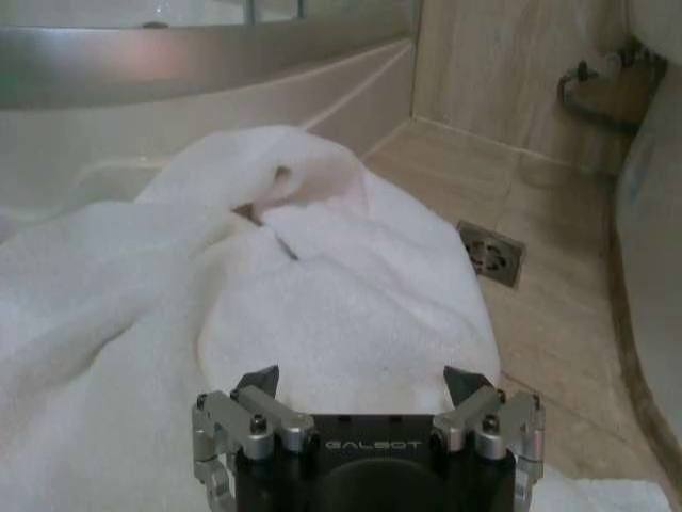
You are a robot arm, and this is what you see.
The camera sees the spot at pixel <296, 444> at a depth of 14cm.
